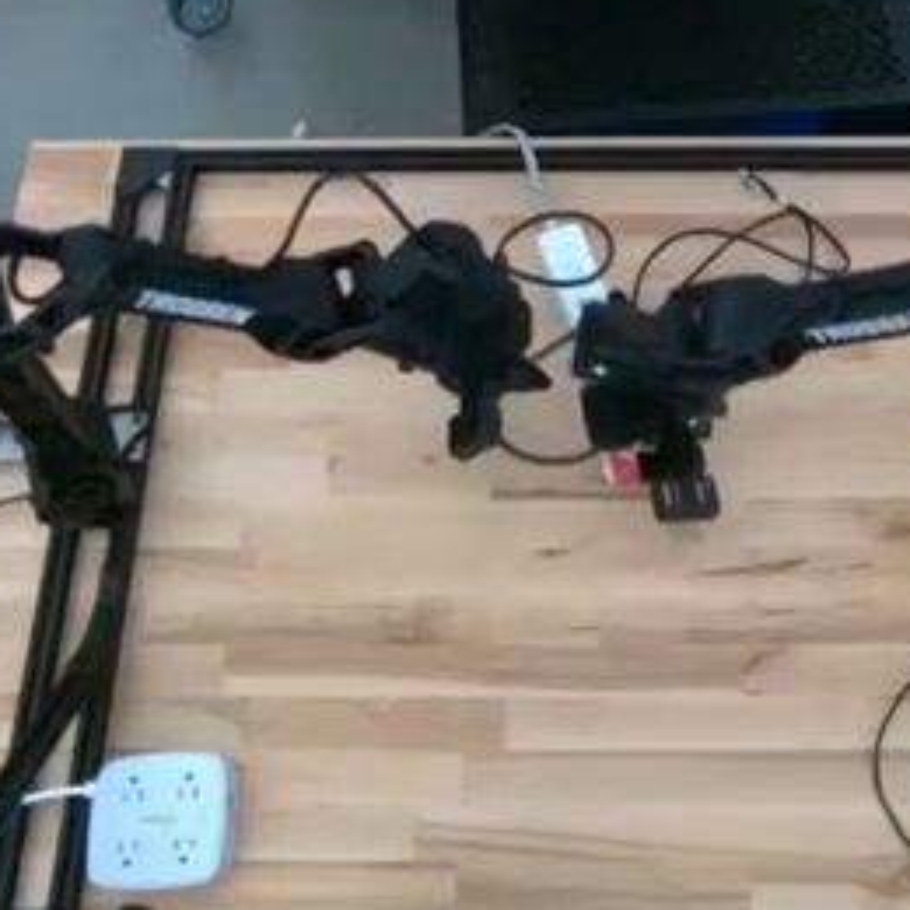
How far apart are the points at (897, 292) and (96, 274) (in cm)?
51.8
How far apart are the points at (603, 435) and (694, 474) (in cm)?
8.7
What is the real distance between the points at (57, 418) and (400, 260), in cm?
28.5
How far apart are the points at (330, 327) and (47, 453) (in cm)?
25.6
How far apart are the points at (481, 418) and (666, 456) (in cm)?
16.5
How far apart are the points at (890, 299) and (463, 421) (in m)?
0.371
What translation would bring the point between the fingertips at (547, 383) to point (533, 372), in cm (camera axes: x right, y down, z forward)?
-1.2, -1.0, -1.5
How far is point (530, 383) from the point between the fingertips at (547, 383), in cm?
3.2
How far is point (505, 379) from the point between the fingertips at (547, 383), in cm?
7.8
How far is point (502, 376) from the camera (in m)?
0.966
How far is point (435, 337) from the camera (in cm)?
92.3
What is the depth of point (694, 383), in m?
0.832
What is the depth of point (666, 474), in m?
0.929
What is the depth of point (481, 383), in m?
0.955
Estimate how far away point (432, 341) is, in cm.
92.5
